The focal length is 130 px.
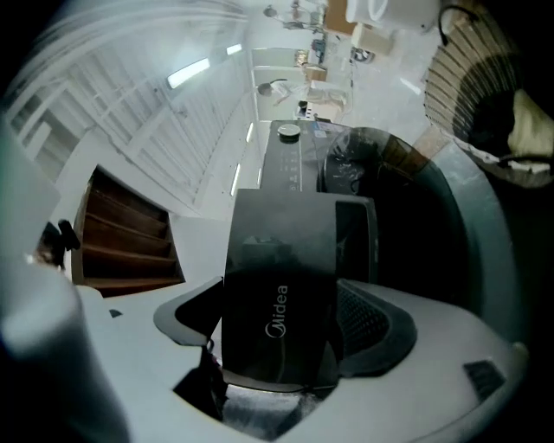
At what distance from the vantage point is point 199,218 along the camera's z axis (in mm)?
1766

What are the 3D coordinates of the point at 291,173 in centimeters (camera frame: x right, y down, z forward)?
(3.0, -10.6, 29.3)

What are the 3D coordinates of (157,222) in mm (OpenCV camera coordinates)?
(-1596, 46, 1386)

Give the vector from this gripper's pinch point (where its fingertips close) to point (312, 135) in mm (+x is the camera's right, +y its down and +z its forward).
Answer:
(108, -302, 238)

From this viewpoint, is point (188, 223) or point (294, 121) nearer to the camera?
point (294, 121)

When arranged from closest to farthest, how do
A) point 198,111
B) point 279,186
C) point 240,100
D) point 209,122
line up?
point 279,186 → point 198,111 → point 209,122 → point 240,100

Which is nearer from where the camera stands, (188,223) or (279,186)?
(279,186)

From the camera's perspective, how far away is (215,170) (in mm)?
2957

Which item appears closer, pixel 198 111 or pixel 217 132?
pixel 198 111

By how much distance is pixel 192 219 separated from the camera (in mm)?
1745

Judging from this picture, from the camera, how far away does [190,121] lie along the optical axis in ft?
6.14

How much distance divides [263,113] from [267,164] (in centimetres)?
638.1

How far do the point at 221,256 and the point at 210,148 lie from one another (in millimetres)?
2693

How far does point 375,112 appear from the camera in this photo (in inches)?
40.91

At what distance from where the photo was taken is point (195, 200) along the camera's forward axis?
8.084 feet

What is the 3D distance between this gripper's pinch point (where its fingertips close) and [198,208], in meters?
2.82

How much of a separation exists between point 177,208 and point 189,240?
1.884 ft

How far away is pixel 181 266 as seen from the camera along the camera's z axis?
1.45m

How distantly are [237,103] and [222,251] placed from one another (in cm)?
481.9

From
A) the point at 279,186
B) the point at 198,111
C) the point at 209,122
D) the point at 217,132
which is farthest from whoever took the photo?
the point at 217,132

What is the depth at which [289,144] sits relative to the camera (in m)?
0.33

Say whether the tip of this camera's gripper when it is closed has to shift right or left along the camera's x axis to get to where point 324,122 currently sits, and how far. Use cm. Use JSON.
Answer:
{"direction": "right", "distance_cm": 16.6}

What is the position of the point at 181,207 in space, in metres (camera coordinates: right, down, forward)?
(-1.548, -0.194, 1.821)

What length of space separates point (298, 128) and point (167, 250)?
2009mm

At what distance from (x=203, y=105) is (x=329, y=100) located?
2.58 meters

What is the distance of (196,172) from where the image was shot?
2.42m
